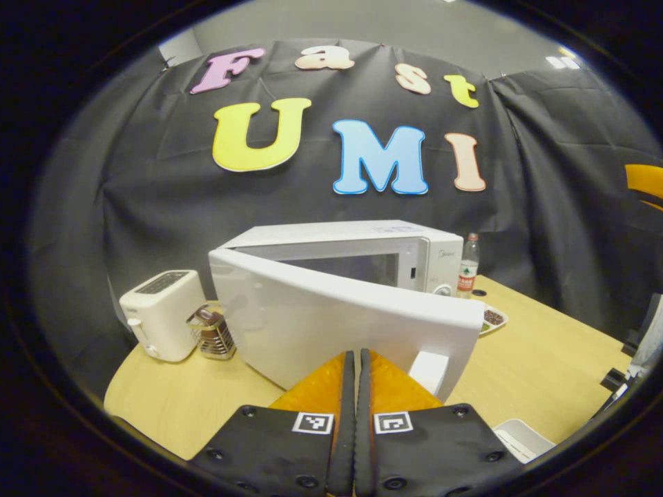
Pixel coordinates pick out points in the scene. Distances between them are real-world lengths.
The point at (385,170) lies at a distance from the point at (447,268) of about 50.7 centimetres.
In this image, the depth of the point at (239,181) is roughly 63.7 centimetres.
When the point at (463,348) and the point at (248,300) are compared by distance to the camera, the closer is the point at (463,348).
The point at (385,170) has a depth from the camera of 72.9 centimetres.
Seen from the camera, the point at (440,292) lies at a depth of 38.0 centimetres.
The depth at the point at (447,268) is 37.2 centimetres.
